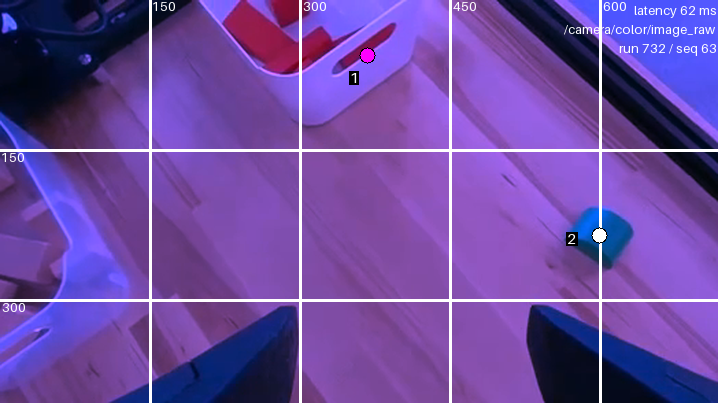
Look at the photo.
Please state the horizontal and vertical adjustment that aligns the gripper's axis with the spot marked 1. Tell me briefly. About 1.8 cm left and 7.3 cm up.
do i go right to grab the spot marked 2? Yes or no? yes
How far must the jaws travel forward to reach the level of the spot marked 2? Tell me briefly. The spot marked 2: 20.2 cm.
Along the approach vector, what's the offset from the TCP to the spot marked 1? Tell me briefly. It's 25.9 cm.
